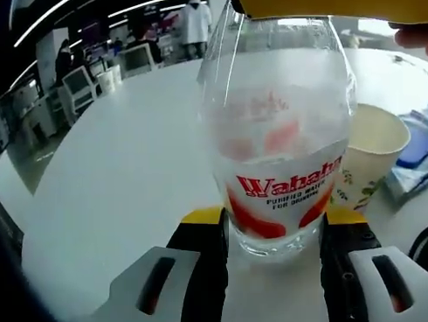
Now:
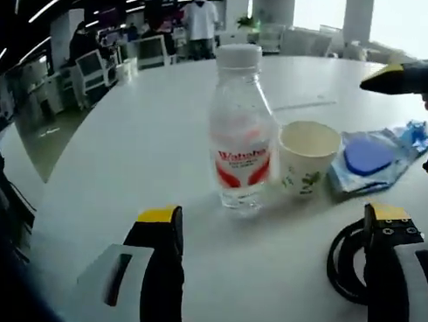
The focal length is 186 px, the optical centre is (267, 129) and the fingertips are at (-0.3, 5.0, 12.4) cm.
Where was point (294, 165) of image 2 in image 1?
[353, 172]
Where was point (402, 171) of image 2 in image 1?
out of view
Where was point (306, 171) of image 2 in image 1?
[370, 178]
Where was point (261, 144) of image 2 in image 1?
[336, 149]
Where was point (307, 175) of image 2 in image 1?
[371, 183]
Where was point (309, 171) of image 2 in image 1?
[374, 176]
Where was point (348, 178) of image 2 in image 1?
[402, 176]
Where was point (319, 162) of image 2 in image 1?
[390, 160]
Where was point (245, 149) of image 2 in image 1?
[307, 164]
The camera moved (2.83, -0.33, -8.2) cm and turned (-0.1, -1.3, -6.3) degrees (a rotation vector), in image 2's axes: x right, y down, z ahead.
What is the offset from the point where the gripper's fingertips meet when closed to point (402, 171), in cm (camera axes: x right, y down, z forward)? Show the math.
Match in image 1: out of view, so can't triangulate
Estimated depth: about 25.4 cm
Right of the camera: about 23.3 cm
Down from the camera: about 7.4 cm
Offset = (right, down, depth) - fingertips = (23.3, 7.4, 25.4) - (-0.3, 5.0, 12.4) = (23.6, 2.4, 13.0) cm
Would closing now pinch that exact spot? no
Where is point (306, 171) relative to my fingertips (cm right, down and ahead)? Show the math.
Match in image 1: (370, 178)
Lens distortion: too large to triangulate
Estimated depth: about 18.6 cm
Right of the camera: about 4.0 cm
Down from the camera: about 4.4 cm
Offset = (right, down, depth) - fingertips = (4.0, 4.4, 18.6) - (-0.3, 5.0, 12.4) = (4.3, -0.6, 6.2) cm
Would closing now pinch that exact spot? no
